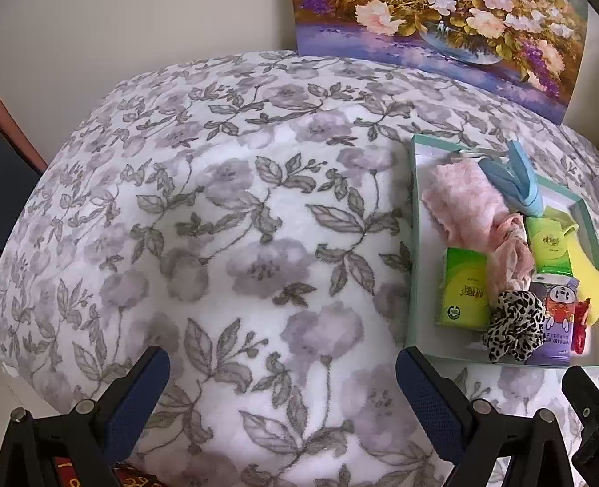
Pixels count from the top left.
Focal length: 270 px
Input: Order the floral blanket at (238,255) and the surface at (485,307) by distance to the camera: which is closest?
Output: surface at (485,307)
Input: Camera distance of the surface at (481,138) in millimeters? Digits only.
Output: 315
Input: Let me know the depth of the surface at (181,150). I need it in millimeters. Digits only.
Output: 333
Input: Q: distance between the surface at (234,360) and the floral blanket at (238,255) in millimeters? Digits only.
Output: 96
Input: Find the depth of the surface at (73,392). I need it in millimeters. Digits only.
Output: 187
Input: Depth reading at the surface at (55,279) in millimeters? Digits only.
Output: 257
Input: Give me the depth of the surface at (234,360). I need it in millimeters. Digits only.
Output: 204
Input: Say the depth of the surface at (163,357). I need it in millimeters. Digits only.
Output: 92
